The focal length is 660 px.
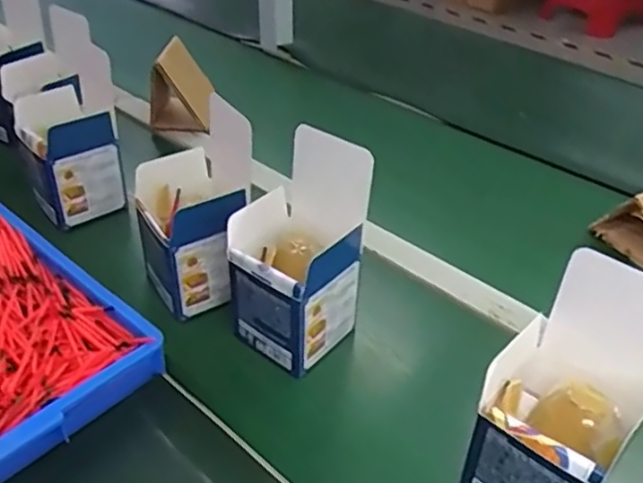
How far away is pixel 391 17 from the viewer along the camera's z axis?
1.492 m

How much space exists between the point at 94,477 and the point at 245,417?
166 millimetres

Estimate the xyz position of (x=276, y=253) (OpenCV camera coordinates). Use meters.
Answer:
(-0.040, 0.011, 0.582)

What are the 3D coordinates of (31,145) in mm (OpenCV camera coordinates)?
(-305, -101, 684)

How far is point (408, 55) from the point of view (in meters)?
1.587

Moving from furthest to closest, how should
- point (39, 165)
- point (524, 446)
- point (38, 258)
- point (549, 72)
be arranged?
1. point (549, 72)
2. point (39, 165)
3. point (38, 258)
4. point (524, 446)

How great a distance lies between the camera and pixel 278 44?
1.150 metres

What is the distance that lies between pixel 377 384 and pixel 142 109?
51.8cm

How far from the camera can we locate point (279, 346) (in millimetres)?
565

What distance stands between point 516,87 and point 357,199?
50.6 cm

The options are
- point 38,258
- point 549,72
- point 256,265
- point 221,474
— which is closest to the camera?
point 221,474

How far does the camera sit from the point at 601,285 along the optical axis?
43.2cm

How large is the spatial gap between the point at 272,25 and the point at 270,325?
28.56 inches

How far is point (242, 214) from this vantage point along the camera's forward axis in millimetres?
554

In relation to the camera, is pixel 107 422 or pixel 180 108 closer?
pixel 107 422

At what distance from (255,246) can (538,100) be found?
0.566 meters

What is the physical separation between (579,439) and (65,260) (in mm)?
448

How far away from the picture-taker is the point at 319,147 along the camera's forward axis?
1.736 ft

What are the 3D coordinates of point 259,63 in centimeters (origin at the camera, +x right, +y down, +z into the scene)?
(-11.5, -32.9, 121.3)

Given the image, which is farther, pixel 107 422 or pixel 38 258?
pixel 38 258

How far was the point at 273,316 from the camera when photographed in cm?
54.8

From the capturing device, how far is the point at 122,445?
502 millimetres

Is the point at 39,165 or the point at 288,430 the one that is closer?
the point at 288,430
